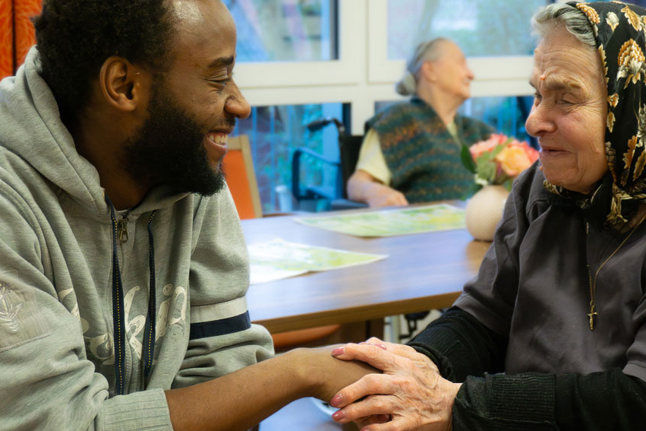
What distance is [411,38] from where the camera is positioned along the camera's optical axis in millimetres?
4313

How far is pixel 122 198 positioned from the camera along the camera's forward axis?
133 centimetres

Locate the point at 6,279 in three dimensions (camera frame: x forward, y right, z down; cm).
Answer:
(110, -38, 8)

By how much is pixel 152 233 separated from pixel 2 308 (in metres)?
0.31

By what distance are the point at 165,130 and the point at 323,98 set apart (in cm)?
291

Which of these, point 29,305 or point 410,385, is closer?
point 29,305

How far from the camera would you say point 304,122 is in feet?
13.8

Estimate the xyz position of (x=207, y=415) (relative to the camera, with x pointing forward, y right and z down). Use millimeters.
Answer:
(1221, -157, 272)

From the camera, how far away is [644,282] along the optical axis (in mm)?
1347

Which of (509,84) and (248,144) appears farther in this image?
(509,84)

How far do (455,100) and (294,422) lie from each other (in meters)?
1.50

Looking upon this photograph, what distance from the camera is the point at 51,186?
1.22 metres

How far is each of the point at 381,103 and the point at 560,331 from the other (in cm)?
299

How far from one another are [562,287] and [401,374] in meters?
0.30

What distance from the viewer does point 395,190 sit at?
11.8ft

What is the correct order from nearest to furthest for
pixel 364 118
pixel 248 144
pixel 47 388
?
pixel 47 388 < pixel 248 144 < pixel 364 118

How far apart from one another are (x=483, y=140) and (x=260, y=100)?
1.00 m

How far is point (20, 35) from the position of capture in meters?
3.10

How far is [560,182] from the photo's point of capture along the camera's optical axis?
1.44 metres

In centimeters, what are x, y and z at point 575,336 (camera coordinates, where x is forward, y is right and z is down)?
(140, 40, 19)

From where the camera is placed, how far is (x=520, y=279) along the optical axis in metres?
1.51

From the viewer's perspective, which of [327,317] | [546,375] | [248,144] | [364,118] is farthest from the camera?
[364,118]

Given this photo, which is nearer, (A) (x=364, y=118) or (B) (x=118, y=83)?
(B) (x=118, y=83)
